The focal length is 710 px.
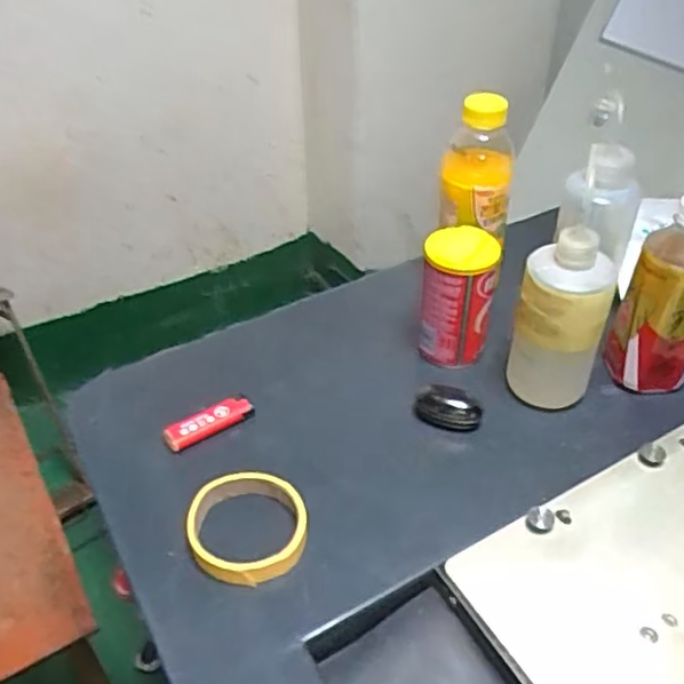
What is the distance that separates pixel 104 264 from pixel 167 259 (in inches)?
6.22

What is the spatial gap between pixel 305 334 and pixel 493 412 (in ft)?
0.669

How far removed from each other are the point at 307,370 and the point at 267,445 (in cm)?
9.5

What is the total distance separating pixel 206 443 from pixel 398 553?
199mm

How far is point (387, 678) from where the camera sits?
49.4 centimetres

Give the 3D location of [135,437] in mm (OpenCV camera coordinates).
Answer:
(-183, 85, 631)

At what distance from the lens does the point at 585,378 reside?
625 mm

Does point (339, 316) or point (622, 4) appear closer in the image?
point (339, 316)

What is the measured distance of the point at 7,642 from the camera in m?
0.834

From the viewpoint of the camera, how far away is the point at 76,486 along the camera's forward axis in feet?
5.279

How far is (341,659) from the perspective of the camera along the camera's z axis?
50.7 cm

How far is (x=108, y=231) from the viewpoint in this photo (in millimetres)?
1723

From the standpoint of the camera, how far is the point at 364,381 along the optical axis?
675mm

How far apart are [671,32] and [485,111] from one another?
0.420 metres

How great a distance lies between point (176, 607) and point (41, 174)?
4.410 ft

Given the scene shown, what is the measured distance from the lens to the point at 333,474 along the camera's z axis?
23.66 inches

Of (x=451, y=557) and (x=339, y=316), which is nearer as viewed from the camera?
(x=451, y=557)

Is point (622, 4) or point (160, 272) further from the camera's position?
point (160, 272)

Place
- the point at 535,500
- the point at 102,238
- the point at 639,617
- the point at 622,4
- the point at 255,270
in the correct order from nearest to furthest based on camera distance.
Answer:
the point at 639,617 → the point at 535,500 → the point at 622,4 → the point at 102,238 → the point at 255,270

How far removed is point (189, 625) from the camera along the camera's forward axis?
504mm

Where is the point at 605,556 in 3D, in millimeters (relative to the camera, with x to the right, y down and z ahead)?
(191, 155, 515)

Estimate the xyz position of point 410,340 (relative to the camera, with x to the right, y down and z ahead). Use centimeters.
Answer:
(6.8, -0.2, 70.6)

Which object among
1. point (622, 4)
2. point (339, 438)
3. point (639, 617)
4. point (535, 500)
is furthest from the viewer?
point (622, 4)
